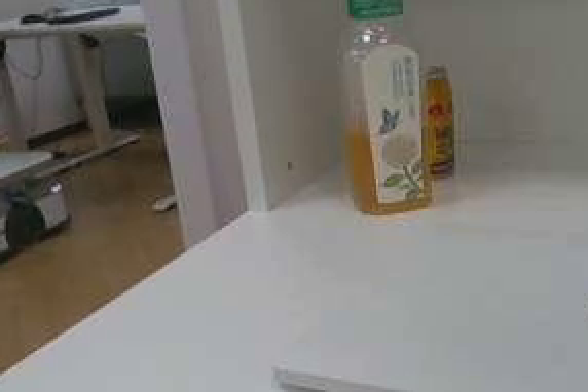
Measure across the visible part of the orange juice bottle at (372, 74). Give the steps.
Physical size ≈ 5.6 cm
Edges: (344, 77), (420, 70)
Size in pixels = √((420 − 344)² + (77 − 70)²) = 76 px
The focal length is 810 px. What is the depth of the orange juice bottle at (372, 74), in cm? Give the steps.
Distance = focal length × physical size ÷ size in pixels = 810 × 5.6 ÷ 76 = 59.7 cm
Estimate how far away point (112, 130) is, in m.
4.534
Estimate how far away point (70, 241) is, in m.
3.007
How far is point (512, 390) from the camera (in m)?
0.357
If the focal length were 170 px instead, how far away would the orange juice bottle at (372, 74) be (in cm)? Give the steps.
Distance = focal length × physical size ÷ size in pixels = 170 × 5.6 ÷ 76 = 12.5 cm
